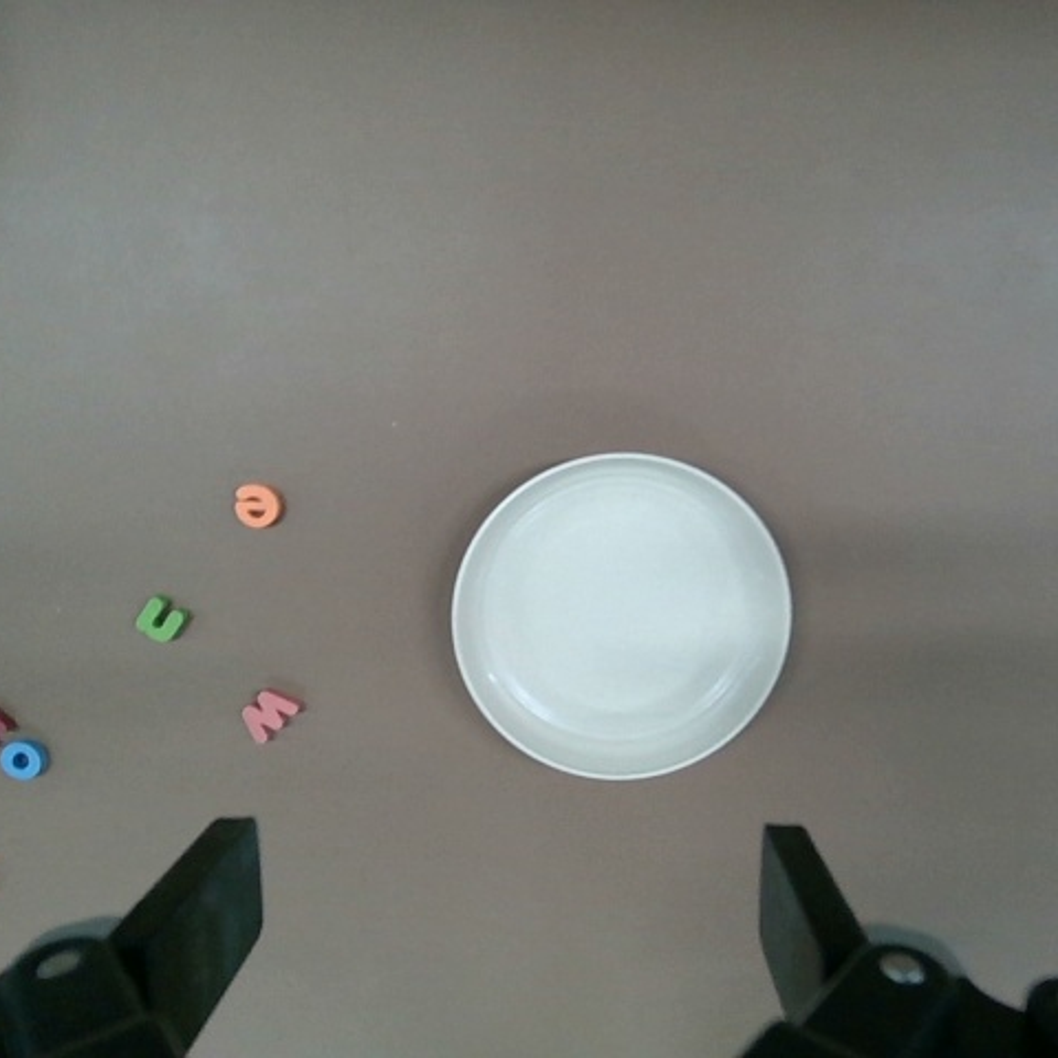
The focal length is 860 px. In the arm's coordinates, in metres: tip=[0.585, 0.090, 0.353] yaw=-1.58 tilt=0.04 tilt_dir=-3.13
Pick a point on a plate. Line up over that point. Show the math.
Plate: pixel (620, 605)
Going straight down, the gripper lands at: (549, 542)
Error right in the image ≈ 0.042 m
Error up in the image ≈ -0.040 m
Image right, in the arm's axes = (cos(yaw), sin(yaw)) = (cos(-1.58), sin(-1.58)) = (-0.009, -1.000)
Image up, in the arm's axes = (-sin(yaw), cos(yaw)) = (1.000, -0.009)
Move = error right × image right + error up × image up = 0.042 × (-0.009, -1.000) + (-0.040) × (1.000, -0.009) = (-0.040, -0.042) m
Goal = tip + move = (0.585, 0.090) + (-0.040, -0.042) = (0.545, 0.048) m
Length of the move = √((-0.040)² + (-0.042)²) = 0.058 m
Lined up already (within 0.02 m)? 0.058 ≥ 0.02, so no
